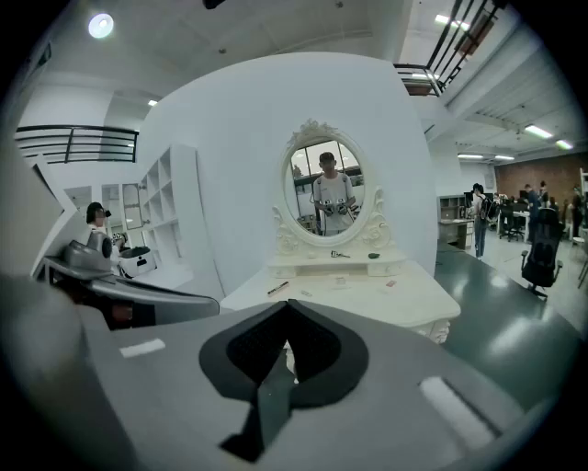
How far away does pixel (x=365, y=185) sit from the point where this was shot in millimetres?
650

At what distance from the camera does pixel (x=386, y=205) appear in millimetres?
634

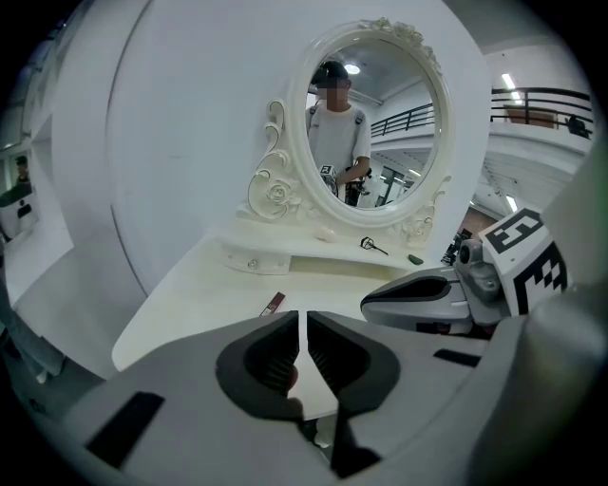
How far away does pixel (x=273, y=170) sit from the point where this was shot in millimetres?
343

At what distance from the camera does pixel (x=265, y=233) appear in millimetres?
366

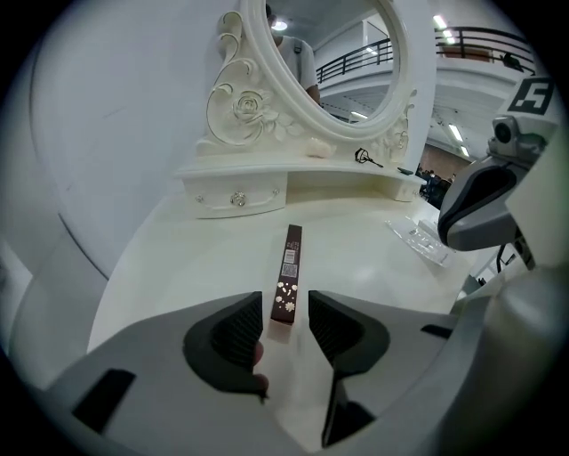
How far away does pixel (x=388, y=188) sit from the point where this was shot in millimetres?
379

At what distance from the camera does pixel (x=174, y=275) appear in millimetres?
129

